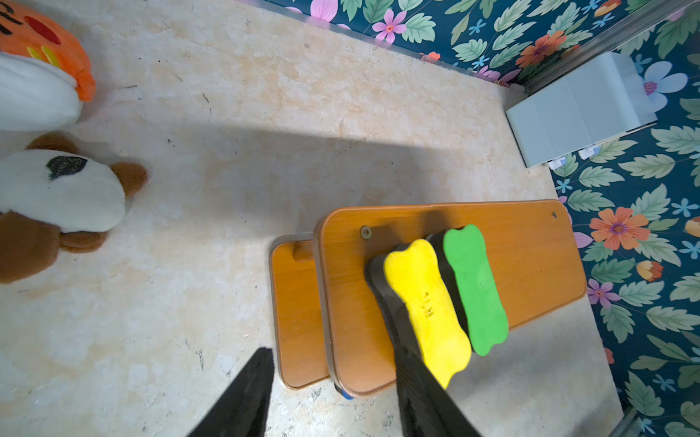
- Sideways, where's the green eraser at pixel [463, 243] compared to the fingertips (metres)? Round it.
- right: 0.08 m
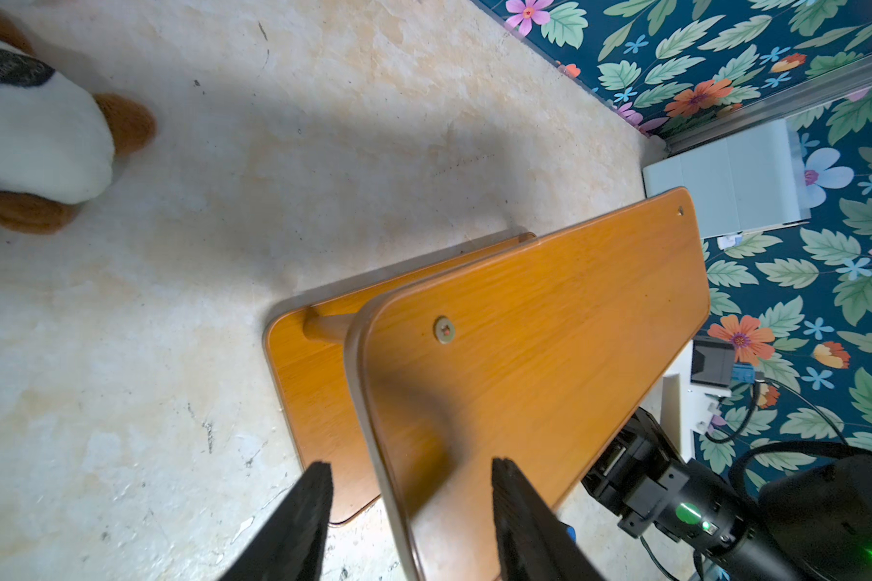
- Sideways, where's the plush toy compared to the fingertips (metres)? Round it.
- left: 0.16 m
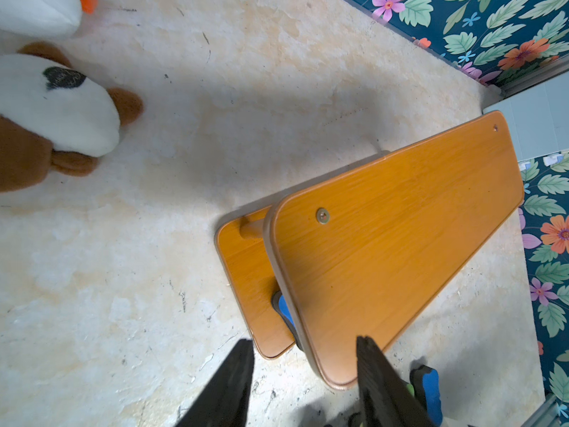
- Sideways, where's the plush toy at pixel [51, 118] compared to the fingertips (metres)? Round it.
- left: 0.17 m
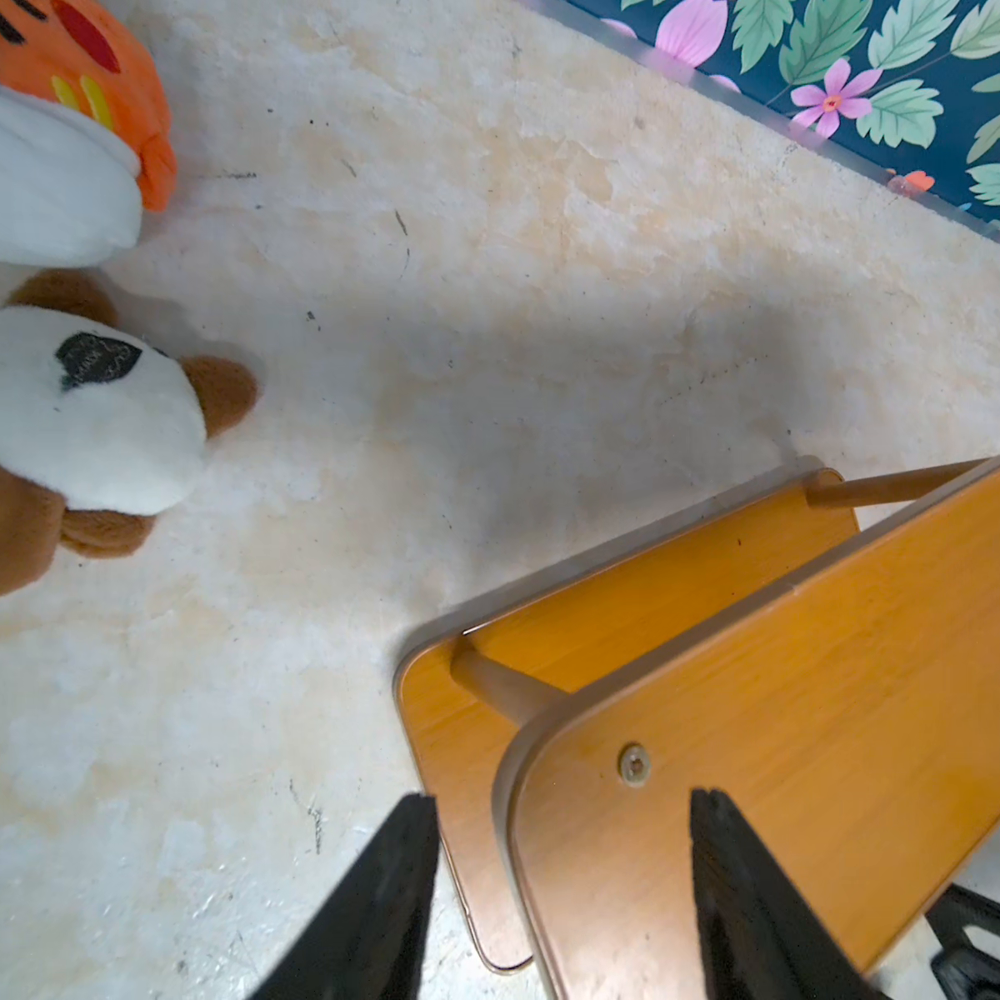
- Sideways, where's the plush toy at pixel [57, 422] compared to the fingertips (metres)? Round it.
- left: 0.16 m
